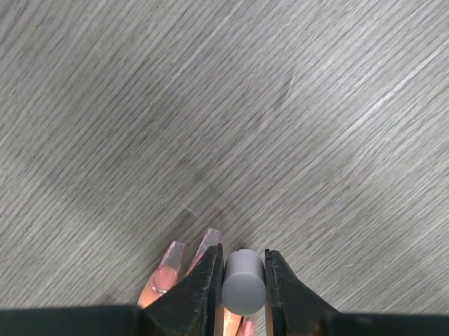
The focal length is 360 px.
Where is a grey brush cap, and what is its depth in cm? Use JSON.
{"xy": [243, 288], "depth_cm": 12.4}
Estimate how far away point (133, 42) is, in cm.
14.1
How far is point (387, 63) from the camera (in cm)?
14.9
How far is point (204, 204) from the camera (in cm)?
16.9
